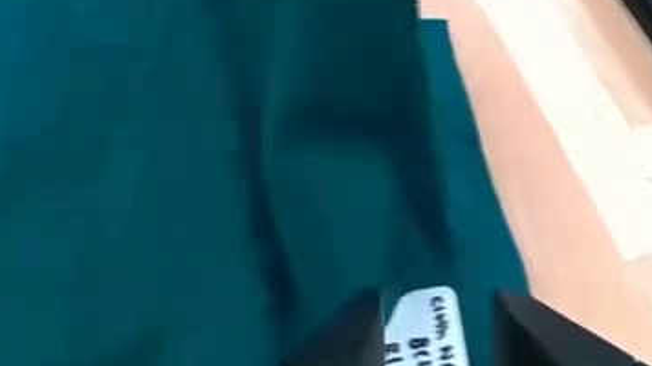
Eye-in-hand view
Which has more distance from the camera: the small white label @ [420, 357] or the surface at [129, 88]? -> the surface at [129, 88]
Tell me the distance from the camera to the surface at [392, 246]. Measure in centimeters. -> approx. 23.7cm
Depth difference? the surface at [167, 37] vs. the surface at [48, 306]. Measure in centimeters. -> approx. 6.8cm
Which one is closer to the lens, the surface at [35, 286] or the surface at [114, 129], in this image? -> the surface at [35, 286]
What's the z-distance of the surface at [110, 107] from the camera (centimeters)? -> approx. 25.9cm
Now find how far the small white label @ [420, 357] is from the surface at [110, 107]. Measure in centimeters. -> approx. 16.3cm
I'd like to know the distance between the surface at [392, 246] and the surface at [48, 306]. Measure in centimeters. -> approx. 12.6cm
